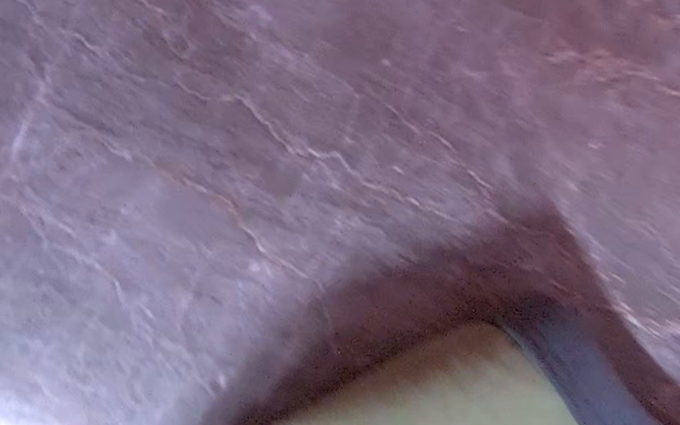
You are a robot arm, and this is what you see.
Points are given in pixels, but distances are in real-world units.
point 672,2 to point 386,304 dist	12.8 cm
sensor-to-point 147,216 distance	15.3 cm
point 672,2 depth from viewpoint	15.5 cm
measured distance point 567,102 to point 363,28	6.5 cm
